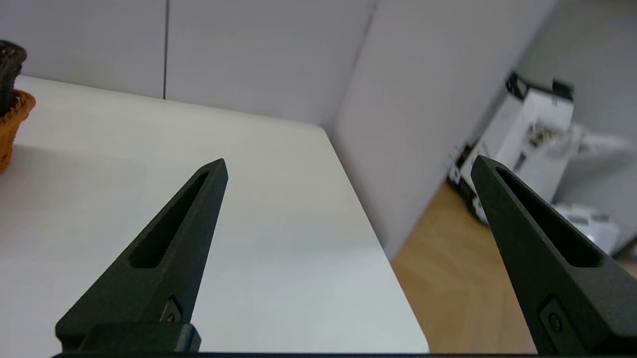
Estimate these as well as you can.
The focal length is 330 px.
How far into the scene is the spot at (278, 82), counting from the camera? It's 32 in away.
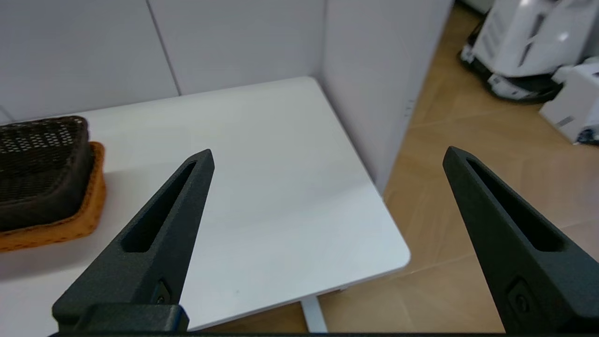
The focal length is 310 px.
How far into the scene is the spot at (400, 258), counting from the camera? It's 18 in away.
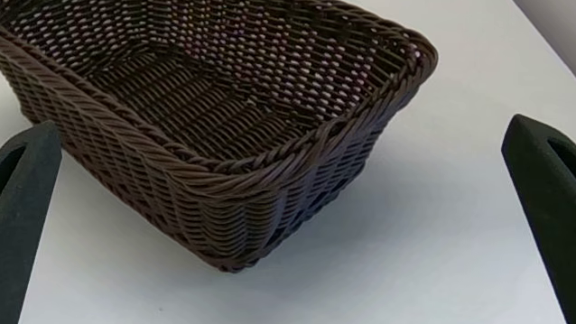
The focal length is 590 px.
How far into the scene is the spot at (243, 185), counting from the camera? It's 12 in away.
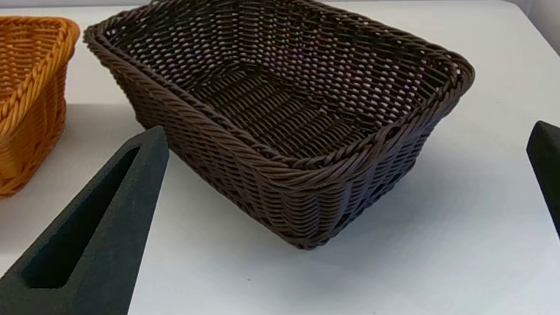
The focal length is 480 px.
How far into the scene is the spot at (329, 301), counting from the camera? It's 14 in away.
